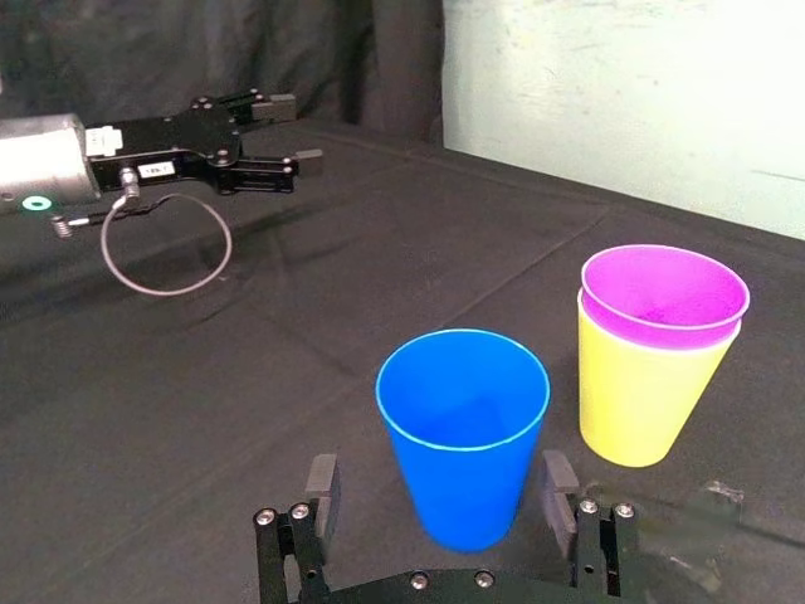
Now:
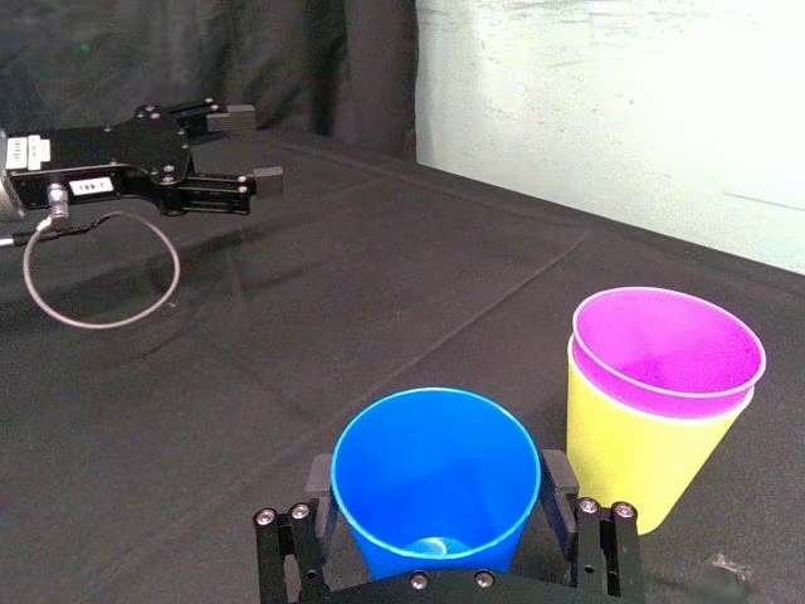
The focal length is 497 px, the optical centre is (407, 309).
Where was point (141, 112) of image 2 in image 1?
[196, 103]
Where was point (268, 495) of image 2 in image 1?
[317, 434]
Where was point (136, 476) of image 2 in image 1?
[202, 419]
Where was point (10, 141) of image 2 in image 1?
[88, 132]
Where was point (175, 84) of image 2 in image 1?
[213, 79]
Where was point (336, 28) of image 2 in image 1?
[364, 19]
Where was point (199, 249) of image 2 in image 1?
[244, 230]
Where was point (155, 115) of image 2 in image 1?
[208, 105]
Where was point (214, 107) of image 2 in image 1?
[259, 97]
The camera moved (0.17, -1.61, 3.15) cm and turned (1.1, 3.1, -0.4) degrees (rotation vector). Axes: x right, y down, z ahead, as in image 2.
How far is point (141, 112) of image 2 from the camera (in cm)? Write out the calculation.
In image 1: (196, 103)
Lens distortion: small
Corrected for the turn = (196, 103) rotated by (-1.1, -3.1, 0.4) degrees = (167, 108)
Disparity in x = 167 - 141 = 26 px
Pixels from centre = 167 - 407 = -240 px
Depth = (focal length * move right - pixels from centre * move ahead) / disparity = (497 * 0.17 - (-240) * 3.15) / 26 = (84.49 - (-756)) / 26 = 840.49 / 26 = 32.3 cm
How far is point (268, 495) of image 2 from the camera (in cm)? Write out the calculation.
In image 1: (317, 434)
Lens distortion: small
Corrected for the turn = (317, 434) rotated by (-1.1, -3.1, 0.4) degrees = (287, 445)
Disparity in y = 445 - 495 = -50 px
Pixels from centre = 445 - 309 = 136 px
Depth = (focal length * move down - pixels from centre * move ahead) / disparity = (497 * (-1.61) - 136 * 3.15) / (-50) = (-800.17 - 428.4) / (-50) = -1228.57 / (-50) = 24.6 cm
